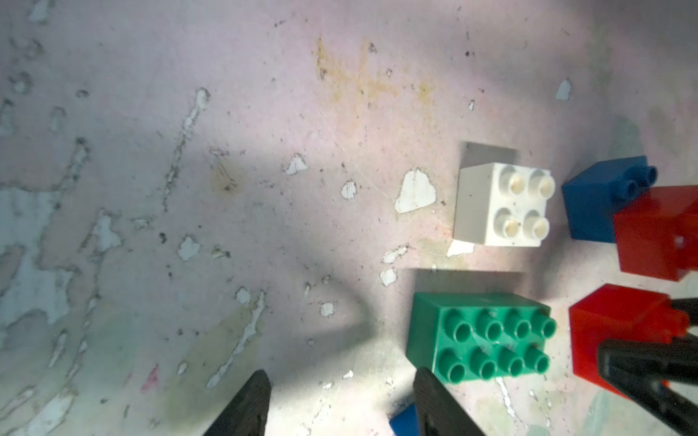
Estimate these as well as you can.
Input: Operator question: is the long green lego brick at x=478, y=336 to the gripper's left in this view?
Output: nope
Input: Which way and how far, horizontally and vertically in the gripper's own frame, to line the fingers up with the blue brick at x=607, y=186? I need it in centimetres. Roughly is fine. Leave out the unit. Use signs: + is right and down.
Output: (13, -5)
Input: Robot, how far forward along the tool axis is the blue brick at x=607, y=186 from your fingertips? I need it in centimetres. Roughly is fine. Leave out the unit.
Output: 5
